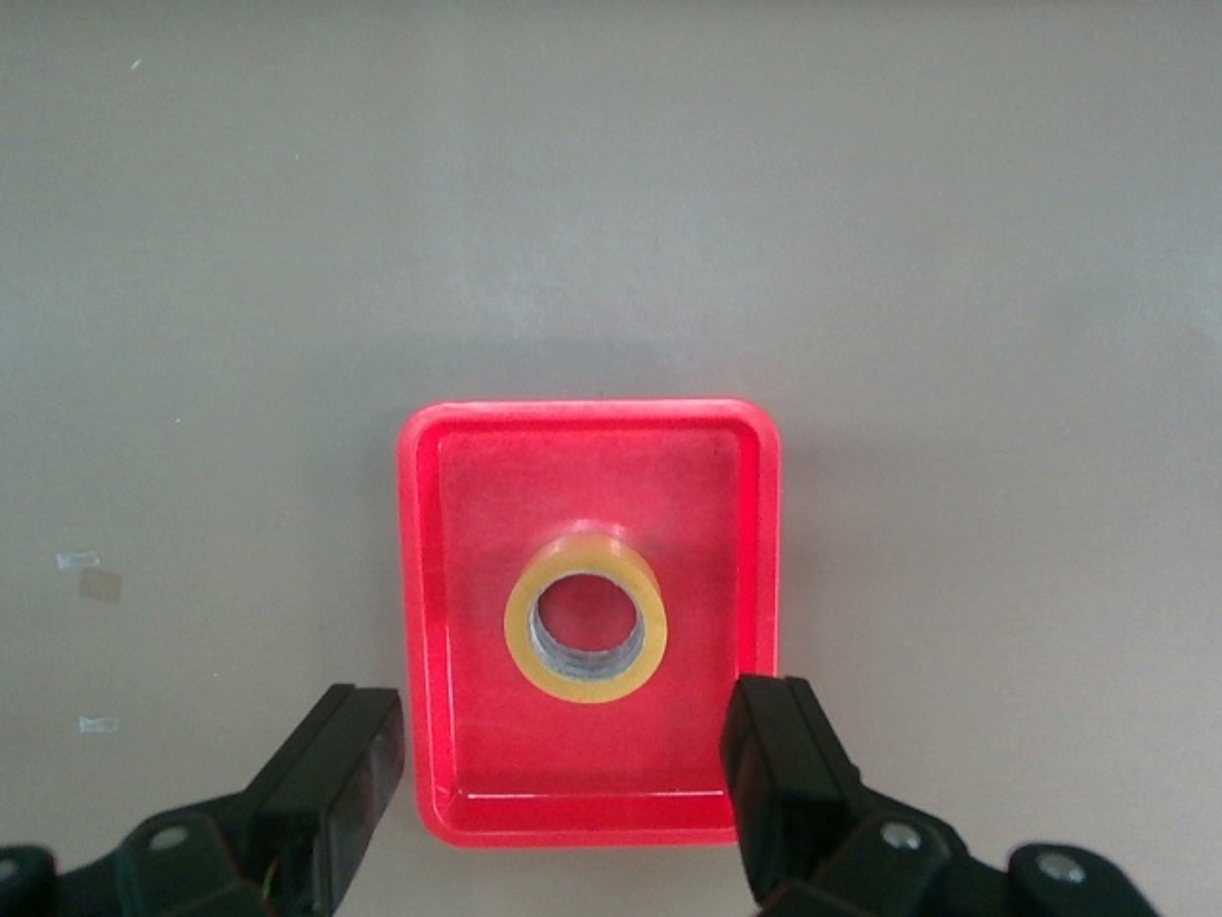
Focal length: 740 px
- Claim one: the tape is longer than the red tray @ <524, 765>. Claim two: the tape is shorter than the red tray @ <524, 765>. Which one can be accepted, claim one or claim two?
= claim two
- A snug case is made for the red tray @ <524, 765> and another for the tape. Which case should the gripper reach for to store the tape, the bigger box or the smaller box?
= the smaller box
